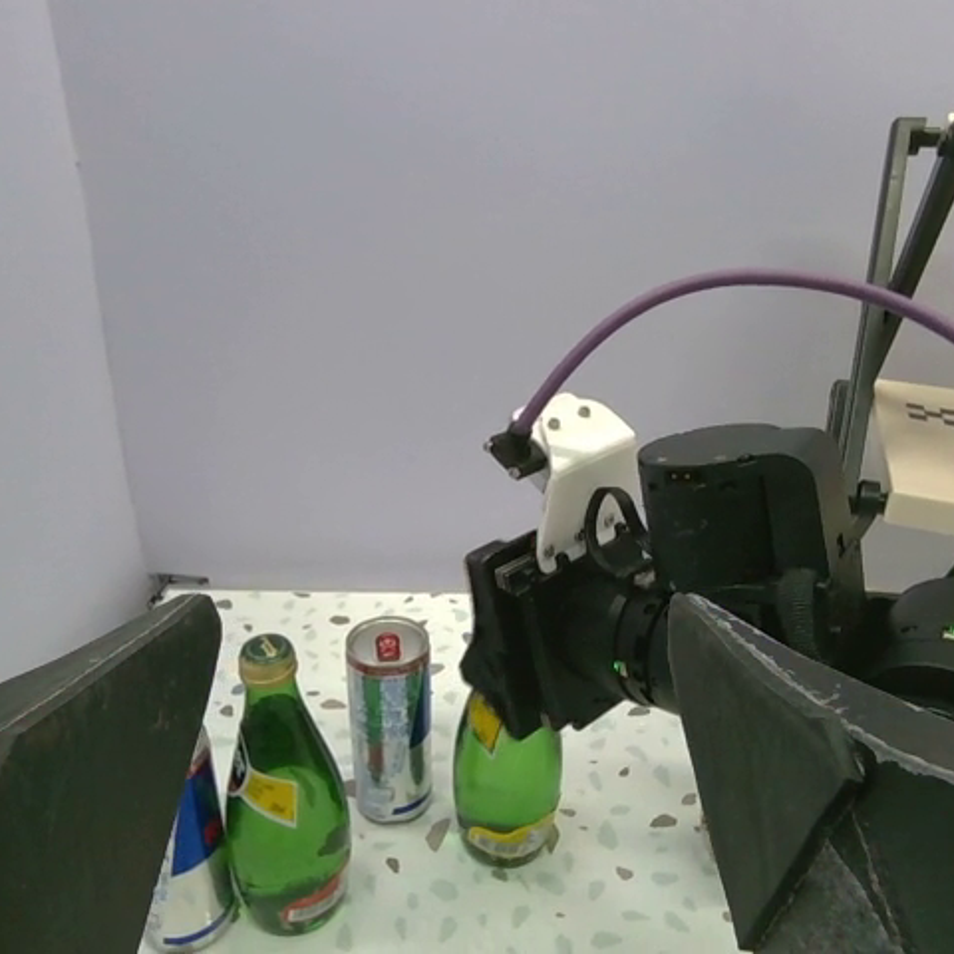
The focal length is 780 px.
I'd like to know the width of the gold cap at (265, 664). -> 2.7 centimetres
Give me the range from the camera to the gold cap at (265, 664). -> 38.1 centimetres
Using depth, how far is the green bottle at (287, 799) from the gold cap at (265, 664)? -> 7.7 centimetres
